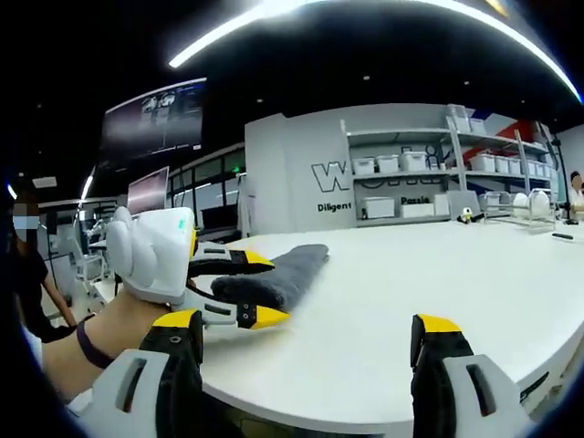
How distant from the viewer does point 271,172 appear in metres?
2.90

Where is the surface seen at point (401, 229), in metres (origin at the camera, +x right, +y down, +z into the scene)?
(0.536, 0.011, 0.964)

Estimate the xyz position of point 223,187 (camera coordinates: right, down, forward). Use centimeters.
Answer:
(-174.1, -86.9, 385.7)

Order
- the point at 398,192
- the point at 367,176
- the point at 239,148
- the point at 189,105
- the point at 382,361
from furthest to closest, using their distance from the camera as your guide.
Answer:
1. the point at 239,148
2. the point at 398,192
3. the point at 367,176
4. the point at 189,105
5. the point at 382,361

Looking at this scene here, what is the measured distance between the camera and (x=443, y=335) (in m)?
0.07

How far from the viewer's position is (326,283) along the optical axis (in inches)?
14.19

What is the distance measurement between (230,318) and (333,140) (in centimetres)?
308.0

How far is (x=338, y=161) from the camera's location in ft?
9.30

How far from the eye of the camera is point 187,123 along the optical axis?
57.2cm

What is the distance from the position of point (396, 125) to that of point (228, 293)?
3.26m

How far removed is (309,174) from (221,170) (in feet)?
6.99

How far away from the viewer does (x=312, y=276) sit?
0.39 m

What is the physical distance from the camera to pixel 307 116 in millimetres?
2868

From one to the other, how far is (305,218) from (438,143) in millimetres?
2573

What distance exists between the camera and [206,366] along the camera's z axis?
138 millimetres

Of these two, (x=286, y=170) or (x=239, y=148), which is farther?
(x=239, y=148)

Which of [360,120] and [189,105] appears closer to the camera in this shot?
[189,105]
